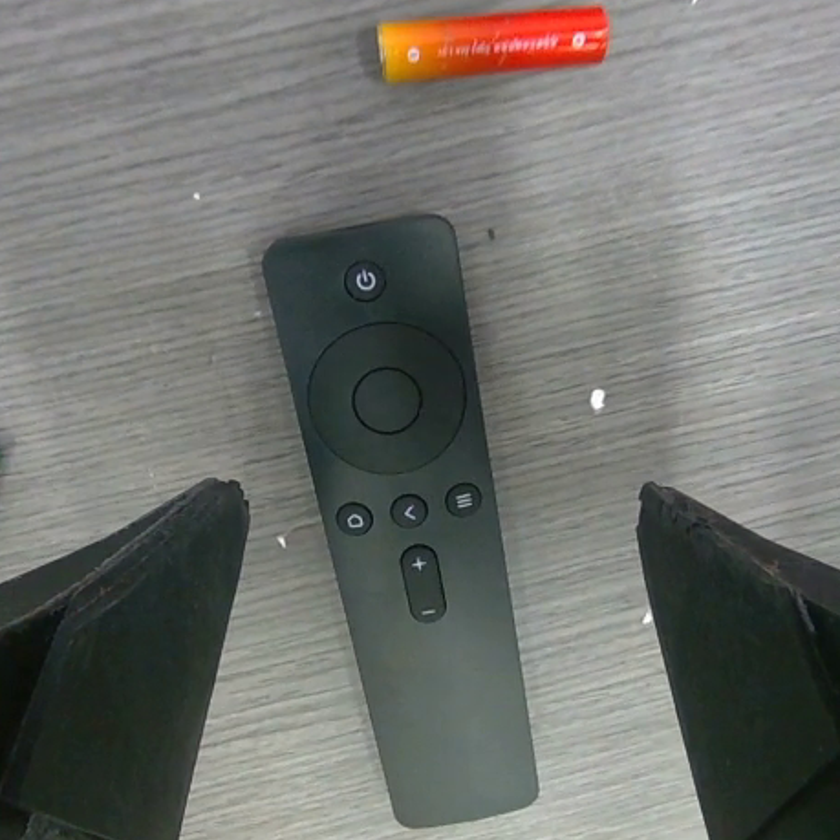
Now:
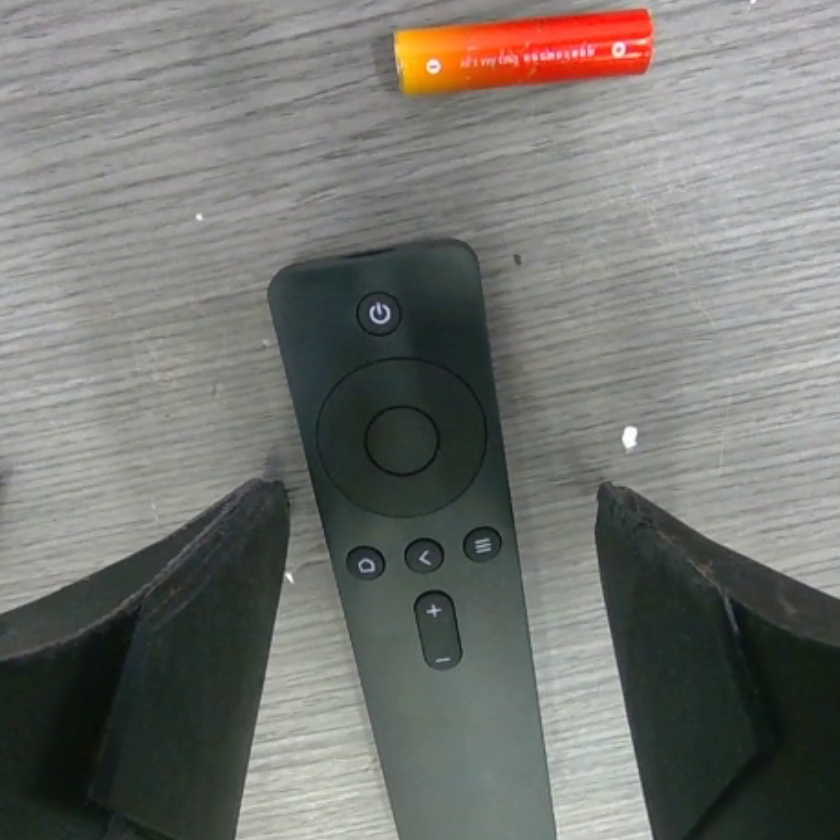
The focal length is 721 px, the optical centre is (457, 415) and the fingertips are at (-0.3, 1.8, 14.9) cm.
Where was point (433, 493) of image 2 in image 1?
[417, 450]
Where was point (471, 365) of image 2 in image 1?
[450, 329]
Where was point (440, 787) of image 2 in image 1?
[428, 742]
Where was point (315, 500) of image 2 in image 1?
[307, 462]
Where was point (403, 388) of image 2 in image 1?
[388, 351]
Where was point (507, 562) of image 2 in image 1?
[487, 517]
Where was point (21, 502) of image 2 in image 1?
[22, 473]
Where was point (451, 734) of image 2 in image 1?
[437, 688]
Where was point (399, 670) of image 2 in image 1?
[388, 624]
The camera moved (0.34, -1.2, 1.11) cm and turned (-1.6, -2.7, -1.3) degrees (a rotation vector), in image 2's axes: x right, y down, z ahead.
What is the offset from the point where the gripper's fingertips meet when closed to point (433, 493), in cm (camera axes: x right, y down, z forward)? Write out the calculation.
Same point in image 1: (417, 450)
Lens distortion: small
Without the rotation = (417, 450) rotated by (1.6, 2.7, 1.3) degrees = (450, 429)
Disparity in y = 429 − 493 = -64 px
Pixels from centre = 429 − 415 = 14 px
Depth = (focal length × move down − pixels from centre × move ahead) ÷ disparity = (721 × (-1.2) − 14 × 1.11) ÷ (-64) = (-865.2 − 15.54) ÷ (-64) = -880.74 ÷ (-64) = 13.8 cm
Right of the camera = (x − centre x) × depth ÷ focal length = (433 − 457) × 13.8 ÷ 721 = -0.5 cm
Down from the camera = (y − centre y) × depth ÷ focal length = (493 − 415) × 13.8 ÷ 721 = 1.5 cm
Offset = (right, down, depth) − fingertips = (-0.5, 1.5, 13.8) − (-0.3, 1.8, 14.9) = (-0.2, -0.3, -1.1) cm
Between the fingers? maybe
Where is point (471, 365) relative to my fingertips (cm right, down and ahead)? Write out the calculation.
Same point in image 1: (450, 329)
Lens distortion: small
Without the rotation = (450, 329) rotated by (1.6, 2.7, 1.3) degrees = (486, 309)
Disparity in y = 309 − 365 = -56 px
Pixels from centre = 309 − 415 = -106 px
Depth = (focal length × move down − pixels from centre × move ahead) ÷ disparity = (721 × (-1.2) − (-106) × 1.11) ÷ (-56) = (-865.2 − (-117.66)) ÷ (-56) = -747.54 ÷ (-56) = 13.3 cm
Right of the camera = (x − centre x) × depth ÷ focal length = (471 − 457) × 13.3 ÷ 721 = 0.3 cm
Down from the camera = (y − centre y) × depth ÷ focal length = (365 − 415) × 13.3 ÷ 721 = -0.9 cm
Offset = (right, down, depth) − fingertips = (0.3, -0.9, 13.3) − (-0.3, 1.8, 14.9) = (0.6, -2.7, -1.6) cm
Between the fingers? no
